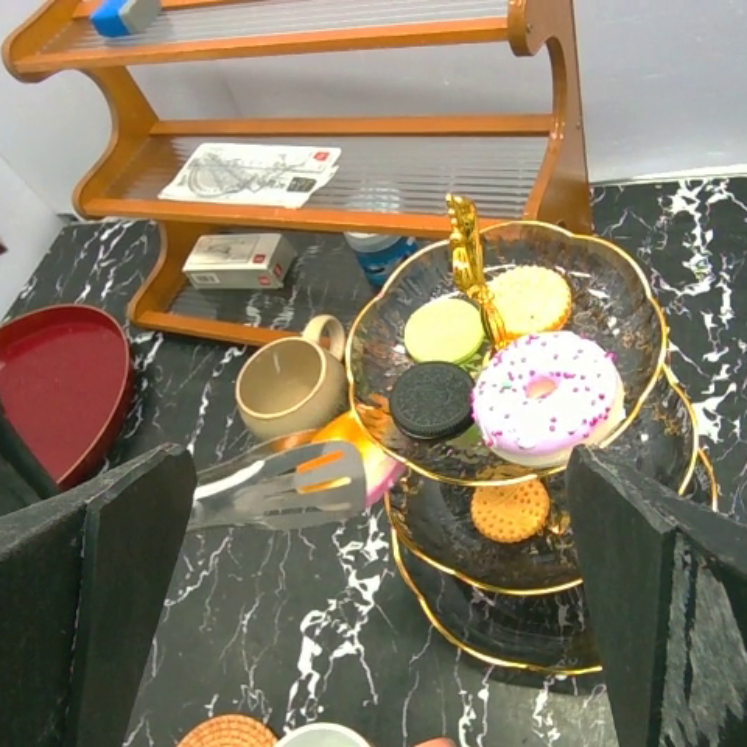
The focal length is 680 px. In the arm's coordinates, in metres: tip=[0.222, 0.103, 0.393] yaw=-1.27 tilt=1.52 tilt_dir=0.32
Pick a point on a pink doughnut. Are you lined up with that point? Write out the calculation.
Pink doughnut: pixel (548, 389)
Where the gripper would land, going straight down: (564, 738)
Gap right in the picture ≈ 0.034 m (measured parallel to the ground, though from here the point appears left of the landing spot)
Gap up in the picture ≈ 0.108 m
Picture right, in the arm's axes = (cos(yaw), sin(yaw)) = (cos(-1.27), sin(-1.27)) = (0.296, -0.955)
Picture up, in the arm's axes = (-sin(yaw), cos(yaw)) = (0.955, 0.296)
Move = gap right · picture right + gap up · picture up = 0.034 · (0.296, -0.955) + 0.108 · (0.955, 0.296) = (0.113, -0.001) m
Goal = tip + move = (0.222, 0.103) + (0.113, -0.001) = (0.335, 0.102) m
Length of the move = √(0.113² + (-0.001)²) = 0.113 m
Lined up (within 0.02 m)? 0.113 ≥ 0.02, so no
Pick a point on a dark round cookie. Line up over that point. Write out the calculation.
Dark round cookie: pixel (434, 388)
Where the gripper would land, going straight down: (564, 738)
Gap right in the picture ≈ -0.022 m
Gap up in the picture ≈ 0.126 m
Picture right, in the arm's axes = (cos(yaw), sin(yaw)) = (cos(-1.27), sin(-1.27)) = (0.296, -0.955)
Picture up, in the arm's axes = (-sin(yaw), cos(yaw)) = (0.955, 0.296)
Move = gap right · picture right + gap up · picture up = -0.022 · (0.296, -0.955) + 0.126 · (0.955, 0.296) = (0.114, 0.058) m
Goal = tip + move = (0.222, 0.103) + (0.114, 0.058) = (0.336, 0.161) m
Length of the move = √(0.114² + 0.058²) = 0.128 m
Already lined up (within 0.02 m)? 0.128 ≥ 0.02, so no
